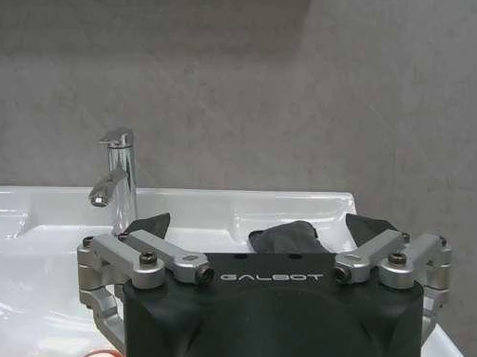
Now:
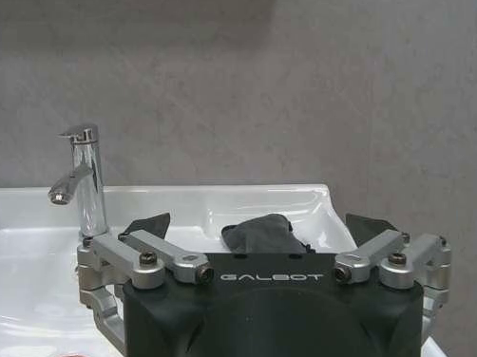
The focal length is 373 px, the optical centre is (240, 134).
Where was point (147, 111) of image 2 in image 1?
[179, 117]
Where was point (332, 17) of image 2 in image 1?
[362, 29]
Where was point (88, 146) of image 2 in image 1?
[124, 150]
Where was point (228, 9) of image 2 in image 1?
[260, 19]
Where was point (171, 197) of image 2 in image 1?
[200, 200]
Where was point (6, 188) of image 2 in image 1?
[42, 186]
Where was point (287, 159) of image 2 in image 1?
[313, 166]
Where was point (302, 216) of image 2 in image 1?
[328, 224]
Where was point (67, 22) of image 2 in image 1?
[105, 30]
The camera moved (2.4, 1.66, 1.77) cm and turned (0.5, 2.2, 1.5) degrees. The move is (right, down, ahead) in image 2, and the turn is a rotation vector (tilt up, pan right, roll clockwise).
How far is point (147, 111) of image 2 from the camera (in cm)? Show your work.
In image 1: (179, 117)
Lens distortion: small
Corrected for the turn = (179, 117) rotated by (-0.5, -2.2, -1.5) degrees = (164, 122)
Shift in x = 164 - 147 = 17 px
Pixels from centre = 164 - 240 = -76 px
Depth = (focal length * move right - pixels from centre * move ahead) / shift = (373 * 2.4 - (-76) * 1.77) / 17 = (895.2 - (-134.52)) / 17 = 1029.72 / 17 = 60.6 cm
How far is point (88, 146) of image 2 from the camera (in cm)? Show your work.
In image 1: (124, 150)
Lens distortion: small
Corrected for the turn = (124, 150) rotated by (-0.5, -2.2, -1.5) degrees = (109, 157)
Shift in x = 109 - 88 = 21 px
Pixels from centre = 109 - 240 = -131 px
Depth = (focal length * move right - pixels from centre * move ahead) / shift = (373 * 2.4 - (-131) * 1.77) / 21 = (895.2 - (-231.87)) / 21 = 1127.07 / 21 = 53.7 cm
